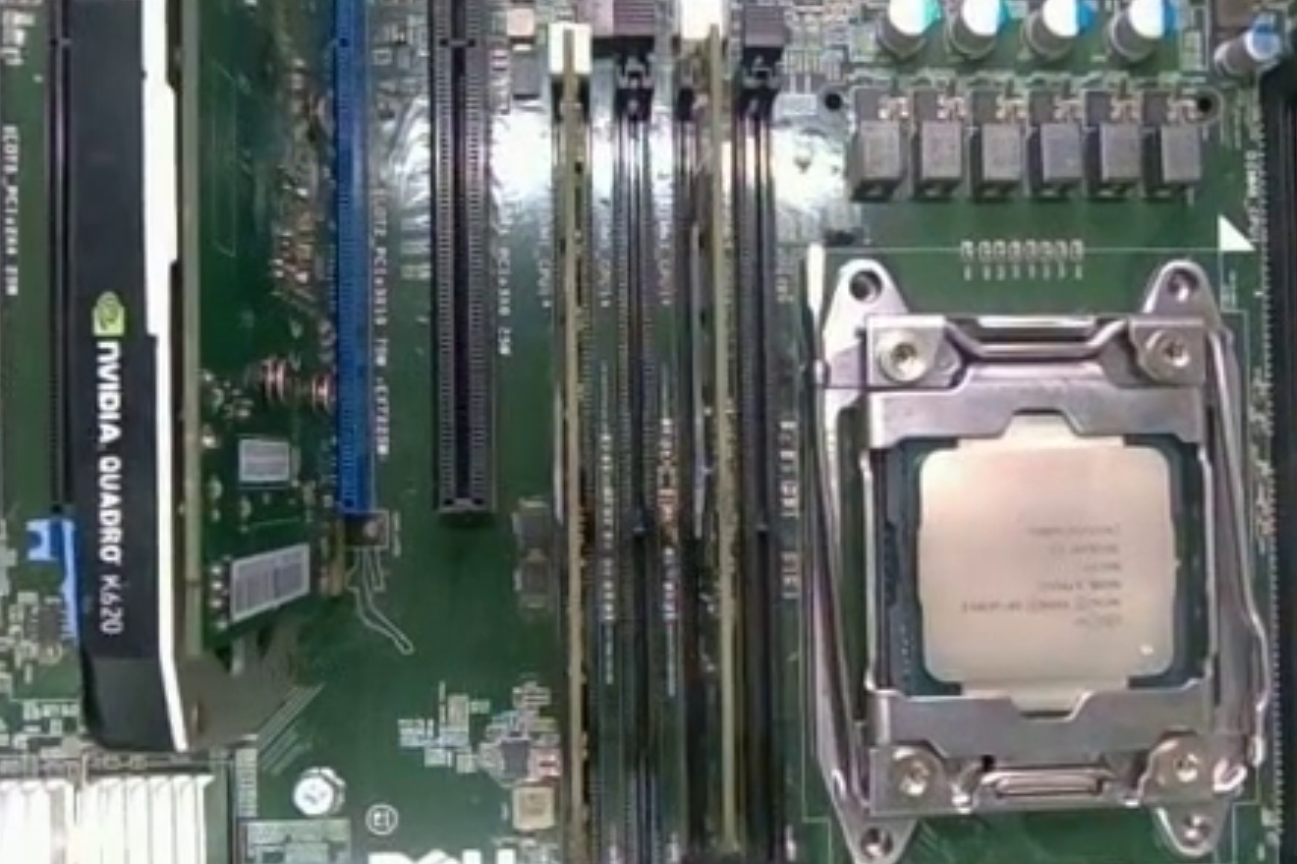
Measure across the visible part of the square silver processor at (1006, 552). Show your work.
Physical size ≈ 7.6 cm
Edge pixels: (810, 560), (1252, 544)
Size in the image = √((1252 − 810)² + (560 − 544)²) = 442 px
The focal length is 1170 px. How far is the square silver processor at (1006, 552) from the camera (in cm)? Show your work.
Depth = focal length × physical size / size in the image = 1170 × 7.6 / 442 = 20.1 cm
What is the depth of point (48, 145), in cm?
19.1
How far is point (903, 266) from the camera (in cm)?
20.0
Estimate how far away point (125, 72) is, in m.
0.125
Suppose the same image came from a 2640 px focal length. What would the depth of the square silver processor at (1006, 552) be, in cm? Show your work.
Depth = focal length × physical size / size in the image = 2640 × 7.6 / 442 = 45.4 cm
